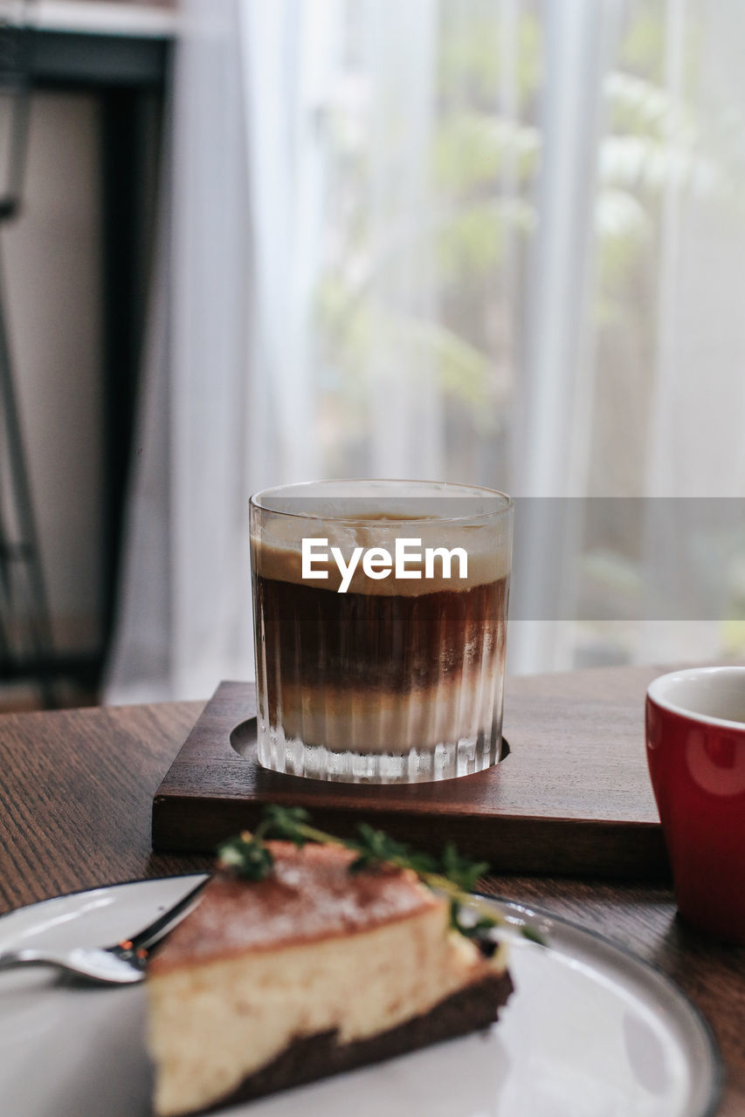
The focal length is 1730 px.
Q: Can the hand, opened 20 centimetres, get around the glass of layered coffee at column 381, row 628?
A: Yes.
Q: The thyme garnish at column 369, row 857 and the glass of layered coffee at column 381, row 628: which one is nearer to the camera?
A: thyme garnish
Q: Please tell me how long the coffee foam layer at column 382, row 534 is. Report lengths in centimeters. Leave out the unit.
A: 7.7
